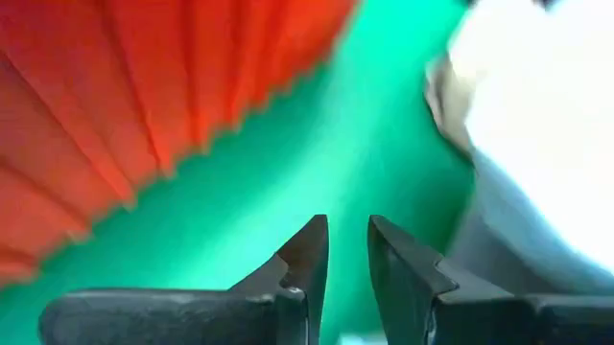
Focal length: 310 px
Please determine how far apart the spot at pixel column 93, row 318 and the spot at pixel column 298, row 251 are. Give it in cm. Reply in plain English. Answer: The estimated distance from the spot at pixel column 298, row 251 to the spot at pixel column 93, row 318 is 4.6 centimeters.
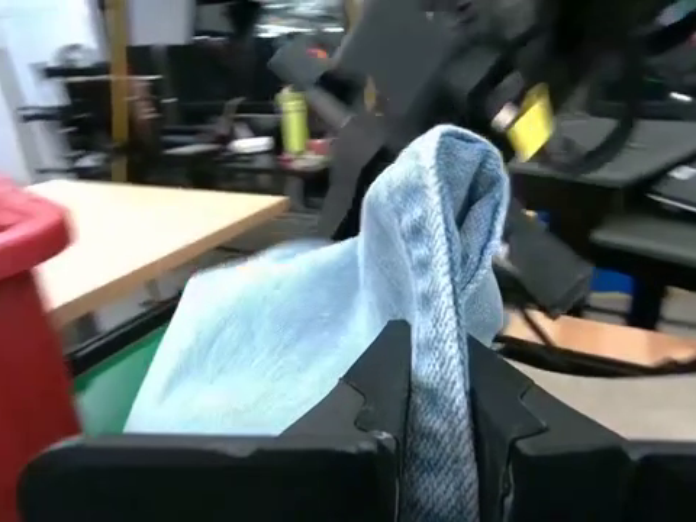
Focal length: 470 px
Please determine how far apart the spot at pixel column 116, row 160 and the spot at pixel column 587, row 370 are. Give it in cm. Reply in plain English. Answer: The estimated distance from the spot at pixel column 587, row 370 to the spot at pixel column 116, row 160 is 189.0 centimeters.
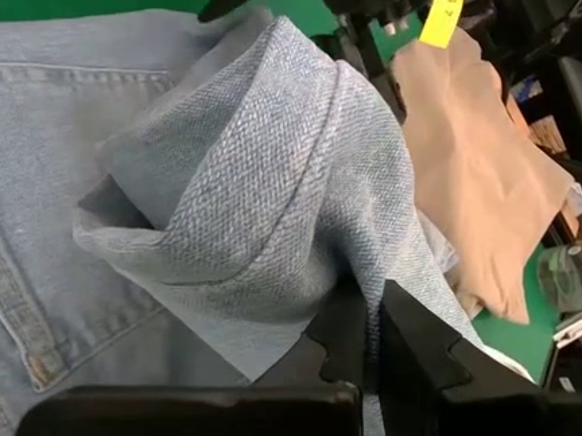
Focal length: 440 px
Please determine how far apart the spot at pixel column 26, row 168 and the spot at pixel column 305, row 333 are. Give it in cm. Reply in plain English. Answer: The estimated distance from the spot at pixel column 305, row 333 to the spot at pixel column 26, row 168 is 20.0 centimeters.
